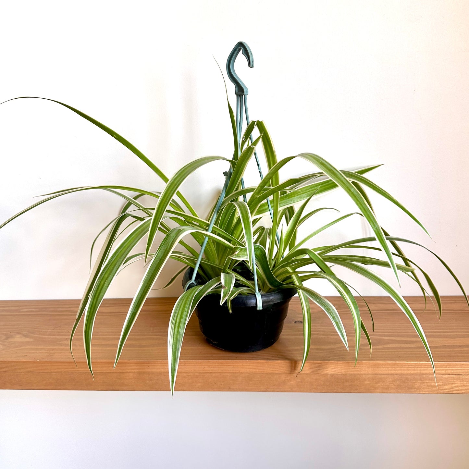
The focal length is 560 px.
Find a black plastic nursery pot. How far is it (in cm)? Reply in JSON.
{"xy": [242, 319], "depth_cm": 85.6}
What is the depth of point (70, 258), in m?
1.126
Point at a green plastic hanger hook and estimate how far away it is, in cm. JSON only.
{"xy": [231, 66], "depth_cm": 89.6}
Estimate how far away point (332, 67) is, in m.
1.038
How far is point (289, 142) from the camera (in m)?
1.069
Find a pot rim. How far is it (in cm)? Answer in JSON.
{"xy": [251, 298], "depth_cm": 84.0}
